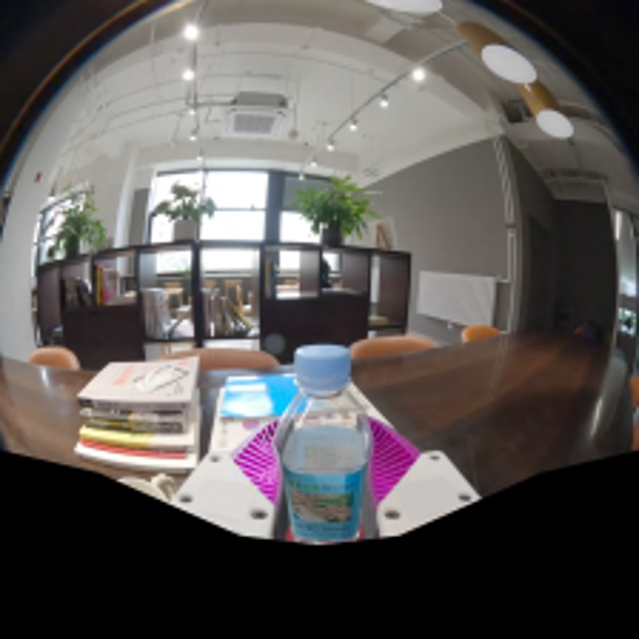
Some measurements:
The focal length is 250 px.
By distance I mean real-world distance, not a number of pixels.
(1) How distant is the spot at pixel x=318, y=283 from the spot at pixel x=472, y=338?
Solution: 0.97 m
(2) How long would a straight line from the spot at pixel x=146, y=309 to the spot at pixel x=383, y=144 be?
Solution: 5.31 m
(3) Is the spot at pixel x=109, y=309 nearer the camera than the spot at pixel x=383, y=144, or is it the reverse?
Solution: the spot at pixel x=109, y=309
